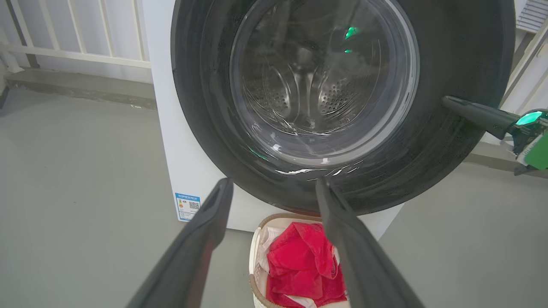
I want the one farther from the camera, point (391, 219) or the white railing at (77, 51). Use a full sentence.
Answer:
Of point (391, 219) and the white railing at (77, 51), the camera is farther from the white railing at (77, 51).
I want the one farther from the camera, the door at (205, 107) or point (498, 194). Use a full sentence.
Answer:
Of the door at (205, 107) and point (498, 194), the camera is farther from point (498, 194).
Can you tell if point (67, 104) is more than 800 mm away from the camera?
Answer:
yes
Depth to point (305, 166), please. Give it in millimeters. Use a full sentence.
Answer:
From where the picture was taken, point (305, 166) is about 443 mm away.
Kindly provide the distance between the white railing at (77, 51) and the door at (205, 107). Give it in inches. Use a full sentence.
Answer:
In the real scene, the white railing at (77, 51) and the door at (205, 107) are separated by 51.9 in, point to point.
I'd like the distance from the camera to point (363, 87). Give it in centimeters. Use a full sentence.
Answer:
Measured from the camera, point (363, 87) is 39.9 cm away.
